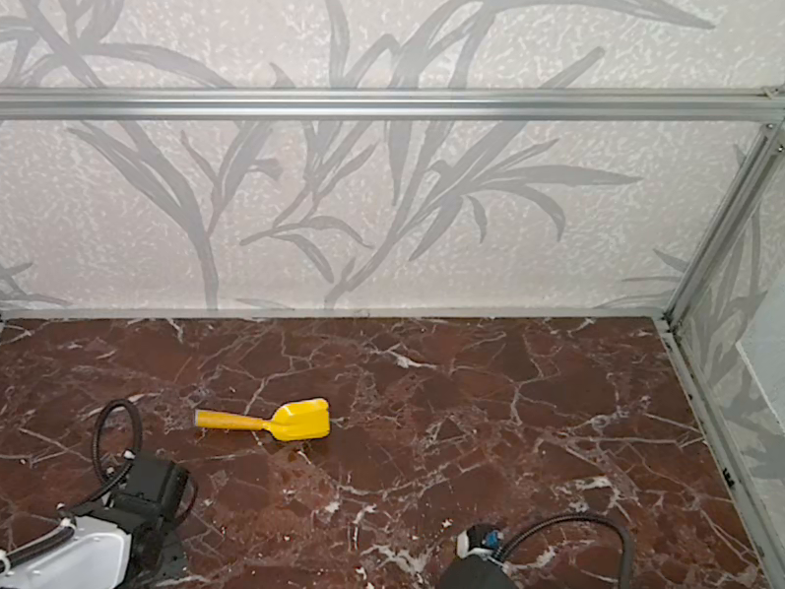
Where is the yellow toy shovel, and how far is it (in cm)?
(300, 419), 110.2 cm
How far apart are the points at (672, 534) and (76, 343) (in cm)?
94.4
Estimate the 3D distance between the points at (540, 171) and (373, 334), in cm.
35.8
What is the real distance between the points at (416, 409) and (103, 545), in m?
0.612
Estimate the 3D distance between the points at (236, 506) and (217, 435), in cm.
12.8
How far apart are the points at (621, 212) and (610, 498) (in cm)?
45.1
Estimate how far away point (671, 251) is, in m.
1.189
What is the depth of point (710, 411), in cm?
116.8
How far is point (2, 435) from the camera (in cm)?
108.8
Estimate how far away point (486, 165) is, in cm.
107.2
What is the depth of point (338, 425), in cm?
109.0
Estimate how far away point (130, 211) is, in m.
1.125
